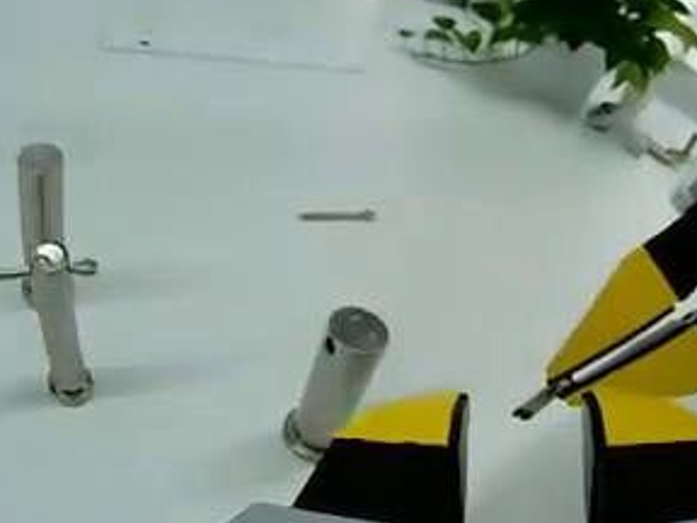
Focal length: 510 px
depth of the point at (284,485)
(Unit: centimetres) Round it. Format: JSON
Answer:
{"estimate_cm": 17}
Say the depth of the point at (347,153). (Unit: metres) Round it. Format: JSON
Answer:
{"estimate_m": 0.39}
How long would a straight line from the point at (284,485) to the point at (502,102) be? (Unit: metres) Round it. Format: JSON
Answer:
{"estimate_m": 0.64}
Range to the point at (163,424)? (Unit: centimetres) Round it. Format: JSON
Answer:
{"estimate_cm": 18}
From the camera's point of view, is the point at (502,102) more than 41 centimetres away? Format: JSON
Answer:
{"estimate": true}
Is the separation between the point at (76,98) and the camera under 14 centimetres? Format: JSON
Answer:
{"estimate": false}
